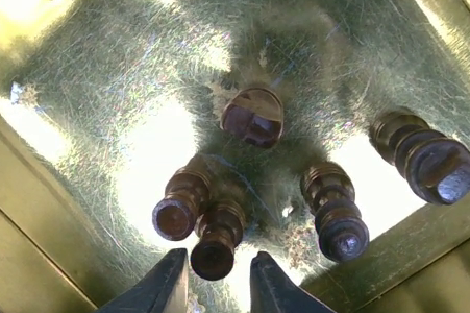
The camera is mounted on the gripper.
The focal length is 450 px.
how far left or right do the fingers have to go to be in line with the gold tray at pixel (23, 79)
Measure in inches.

Left by 2.7 inches

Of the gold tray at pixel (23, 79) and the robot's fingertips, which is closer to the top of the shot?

The gold tray at pixel (23, 79)

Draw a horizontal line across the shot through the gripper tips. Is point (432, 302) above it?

No

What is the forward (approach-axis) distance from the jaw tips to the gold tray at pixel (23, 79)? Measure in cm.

Approx. 5.3 centimeters

